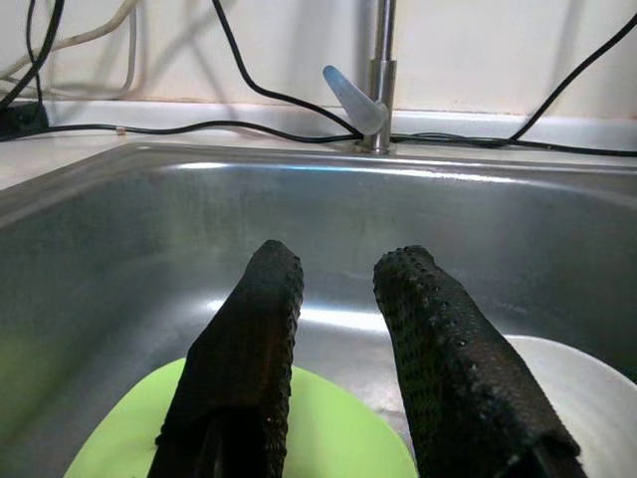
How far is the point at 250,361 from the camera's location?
61mm

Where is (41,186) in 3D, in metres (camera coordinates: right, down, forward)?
(-0.208, -0.036, 0.299)

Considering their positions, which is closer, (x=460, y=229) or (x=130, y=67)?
(x=460, y=229)

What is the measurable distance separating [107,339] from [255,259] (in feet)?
0.987

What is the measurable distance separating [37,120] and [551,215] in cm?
55.3

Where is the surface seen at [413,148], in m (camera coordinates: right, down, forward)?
(0.099, -0.087, 0.405)

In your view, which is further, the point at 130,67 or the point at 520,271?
the point at 130,67

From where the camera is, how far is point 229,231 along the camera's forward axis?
0.389 meters

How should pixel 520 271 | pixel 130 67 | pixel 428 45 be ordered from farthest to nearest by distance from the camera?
pixel 130 67 → pixel 428 45 → pixel 520 271

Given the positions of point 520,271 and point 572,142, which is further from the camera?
point 572,142

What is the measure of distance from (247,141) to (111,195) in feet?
0.519

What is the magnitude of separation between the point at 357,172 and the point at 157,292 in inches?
8.58

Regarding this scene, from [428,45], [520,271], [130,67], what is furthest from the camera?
[130,67]

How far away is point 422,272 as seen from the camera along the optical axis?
3.26 inches

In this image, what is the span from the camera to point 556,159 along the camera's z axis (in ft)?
1.260

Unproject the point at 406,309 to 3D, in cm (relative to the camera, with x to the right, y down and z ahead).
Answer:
(1.8, 1.5, 8.1)

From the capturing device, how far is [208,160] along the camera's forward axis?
37.5cm

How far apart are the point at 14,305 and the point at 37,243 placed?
0.043 meters

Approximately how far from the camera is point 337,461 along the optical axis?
0.842ft

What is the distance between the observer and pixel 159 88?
46.8 cm

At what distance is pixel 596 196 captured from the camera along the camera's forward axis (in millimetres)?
317

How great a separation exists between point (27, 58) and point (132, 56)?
11.4 cm

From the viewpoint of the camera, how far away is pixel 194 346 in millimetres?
66
